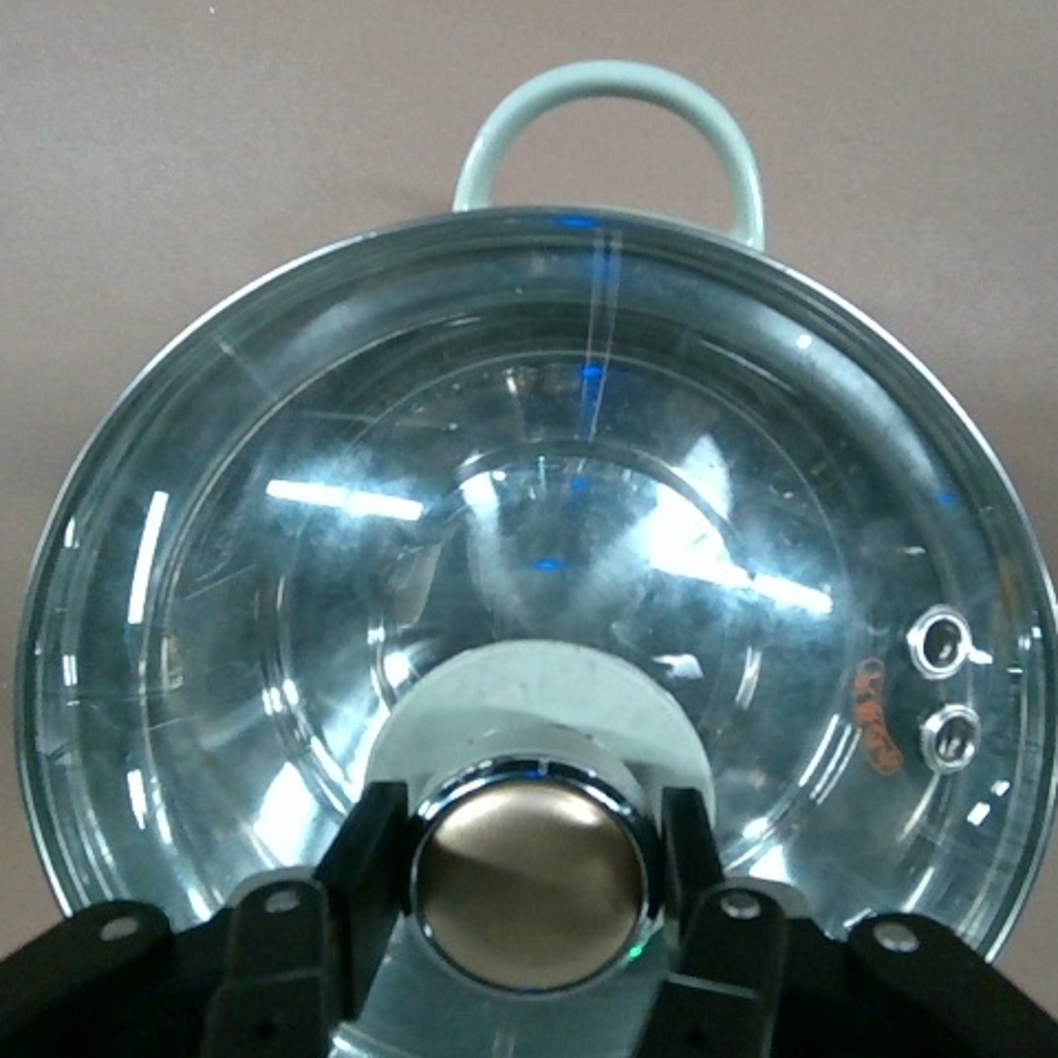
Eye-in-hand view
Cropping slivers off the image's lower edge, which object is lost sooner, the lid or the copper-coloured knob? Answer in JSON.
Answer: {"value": "the copper-coloured knob"}
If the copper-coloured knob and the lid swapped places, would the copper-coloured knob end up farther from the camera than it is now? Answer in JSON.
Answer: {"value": "yes"}
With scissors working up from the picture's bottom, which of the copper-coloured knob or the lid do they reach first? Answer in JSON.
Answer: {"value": "the copper-coloured knob"}
